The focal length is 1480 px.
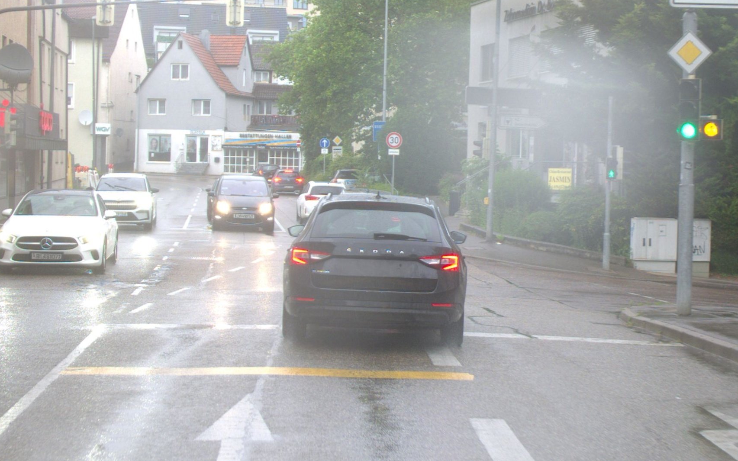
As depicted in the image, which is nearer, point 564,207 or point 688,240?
point 688,240

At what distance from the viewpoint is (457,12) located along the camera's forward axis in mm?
68287

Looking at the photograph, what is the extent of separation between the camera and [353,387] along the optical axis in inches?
443

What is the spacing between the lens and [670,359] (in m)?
14.5

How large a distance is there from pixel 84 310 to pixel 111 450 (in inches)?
375

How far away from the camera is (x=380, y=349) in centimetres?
1329

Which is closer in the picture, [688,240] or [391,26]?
[688,240]

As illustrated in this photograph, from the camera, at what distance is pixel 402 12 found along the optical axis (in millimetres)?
72615

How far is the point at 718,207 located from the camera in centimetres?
3826

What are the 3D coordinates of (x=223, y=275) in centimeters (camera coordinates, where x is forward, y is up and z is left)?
(2460, -75, 241)

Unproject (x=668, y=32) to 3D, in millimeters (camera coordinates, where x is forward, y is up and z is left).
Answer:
(37865, 5027, -7673)

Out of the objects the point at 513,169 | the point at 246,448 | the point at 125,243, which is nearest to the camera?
the point at 246,448

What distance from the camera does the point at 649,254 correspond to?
3834cm

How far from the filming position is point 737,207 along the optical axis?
38301 mm

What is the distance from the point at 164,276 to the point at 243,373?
40.9ft

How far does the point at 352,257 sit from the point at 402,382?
5.41 feet

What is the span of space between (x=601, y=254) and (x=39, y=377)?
28352mm

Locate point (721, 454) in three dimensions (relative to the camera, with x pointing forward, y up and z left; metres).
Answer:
(9.04, -1.36, -2.15)

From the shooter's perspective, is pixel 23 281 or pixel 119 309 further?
pixel 23 281

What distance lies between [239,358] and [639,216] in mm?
28265

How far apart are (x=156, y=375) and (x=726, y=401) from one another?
4.50 meters

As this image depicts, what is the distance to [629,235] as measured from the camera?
40624 mm

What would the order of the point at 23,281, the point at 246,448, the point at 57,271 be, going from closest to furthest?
the point at 246,448 → the point at 23,281 → the point at 57,271
